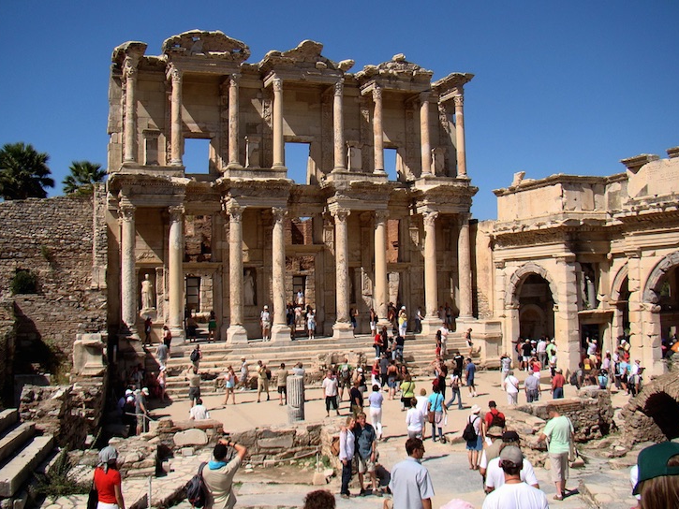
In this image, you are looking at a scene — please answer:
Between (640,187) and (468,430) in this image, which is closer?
(468,430)

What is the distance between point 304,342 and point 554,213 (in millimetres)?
10711

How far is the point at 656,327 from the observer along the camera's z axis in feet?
68.6

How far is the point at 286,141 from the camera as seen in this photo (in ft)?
98.5

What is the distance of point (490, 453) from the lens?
367 inches

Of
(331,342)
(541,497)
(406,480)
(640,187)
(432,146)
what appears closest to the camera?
(541,497)

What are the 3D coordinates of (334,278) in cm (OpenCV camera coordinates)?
(-21, 107, 3016)

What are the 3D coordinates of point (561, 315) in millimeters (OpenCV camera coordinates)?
(7786, 2151, 23393)

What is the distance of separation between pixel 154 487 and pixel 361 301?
20.3 m

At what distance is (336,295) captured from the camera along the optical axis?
2863cm

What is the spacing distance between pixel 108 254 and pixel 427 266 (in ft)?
44.0

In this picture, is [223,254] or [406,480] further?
[223,254]

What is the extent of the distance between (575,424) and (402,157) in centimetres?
1882

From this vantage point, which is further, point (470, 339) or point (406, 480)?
point (470, 339)

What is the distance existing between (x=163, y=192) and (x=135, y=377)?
844 cm

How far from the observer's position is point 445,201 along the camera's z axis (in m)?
30.0

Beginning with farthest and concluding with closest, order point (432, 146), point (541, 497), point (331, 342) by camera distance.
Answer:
point (432, 146), point (331, 342), point (541, 497)

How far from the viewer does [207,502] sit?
25.8 feet

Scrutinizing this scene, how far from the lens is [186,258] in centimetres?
3391

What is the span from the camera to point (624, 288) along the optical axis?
23.9 metres

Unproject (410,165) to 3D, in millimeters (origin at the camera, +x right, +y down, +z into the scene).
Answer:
(3405, -4278, 32012)

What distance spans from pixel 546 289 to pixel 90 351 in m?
18.8

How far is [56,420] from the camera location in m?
12.7
